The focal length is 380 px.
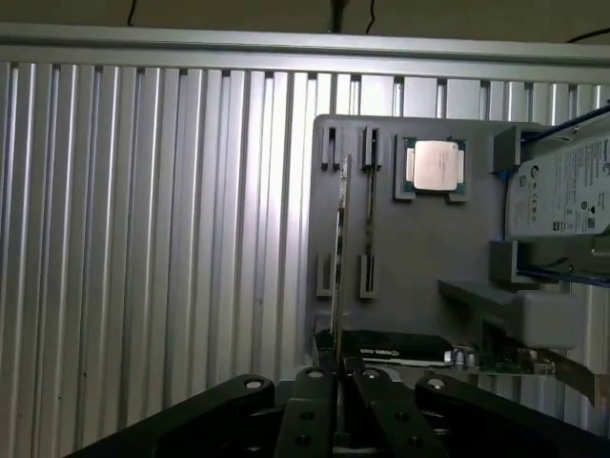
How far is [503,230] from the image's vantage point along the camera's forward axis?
0.329m

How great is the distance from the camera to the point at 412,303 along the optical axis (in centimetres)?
33.0

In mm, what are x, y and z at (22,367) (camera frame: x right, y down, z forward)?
(-260, 124, 343)

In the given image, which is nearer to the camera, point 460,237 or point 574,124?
point 574,124

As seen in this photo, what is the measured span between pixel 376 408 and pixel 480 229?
28.3cm

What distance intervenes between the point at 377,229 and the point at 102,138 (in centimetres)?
26.8

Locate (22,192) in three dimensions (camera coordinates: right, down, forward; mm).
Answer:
(-264, -38, 347)

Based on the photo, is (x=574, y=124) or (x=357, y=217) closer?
(x=574, y=124)

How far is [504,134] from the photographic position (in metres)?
0.309

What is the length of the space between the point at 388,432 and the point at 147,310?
313mm

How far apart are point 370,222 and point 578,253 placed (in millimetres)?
149

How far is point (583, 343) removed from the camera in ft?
1.103

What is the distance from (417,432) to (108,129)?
0.367m

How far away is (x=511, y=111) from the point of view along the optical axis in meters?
0.340

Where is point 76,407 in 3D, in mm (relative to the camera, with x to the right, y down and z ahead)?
(-209, 161, 341)

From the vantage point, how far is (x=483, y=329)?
328mm

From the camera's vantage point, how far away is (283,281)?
1.122 ft

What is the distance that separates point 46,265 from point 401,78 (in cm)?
37.3

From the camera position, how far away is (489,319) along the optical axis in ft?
1.050

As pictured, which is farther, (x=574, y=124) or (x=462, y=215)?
(x=462, y=215)

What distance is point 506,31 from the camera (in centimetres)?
119.6
